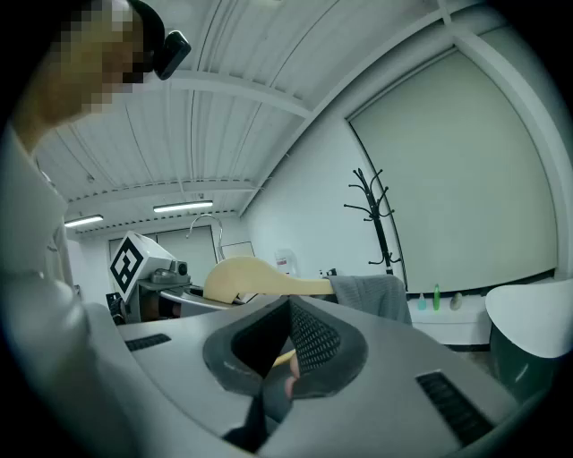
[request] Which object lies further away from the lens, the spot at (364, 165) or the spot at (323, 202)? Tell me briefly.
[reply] The spot at (323, 202) is further.
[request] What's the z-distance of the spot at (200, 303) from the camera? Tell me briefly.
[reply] It's 0.4 ft away.
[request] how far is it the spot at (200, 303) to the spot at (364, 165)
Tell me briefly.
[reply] Roughly 4.7 ft.
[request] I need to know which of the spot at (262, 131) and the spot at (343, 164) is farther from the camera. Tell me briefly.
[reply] Looks like the spot at (262, 131).
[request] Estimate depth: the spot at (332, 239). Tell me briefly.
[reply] Close to 5.1 ft.
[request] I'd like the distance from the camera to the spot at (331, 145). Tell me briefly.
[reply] It's roughly 4.5 ft from the lens.
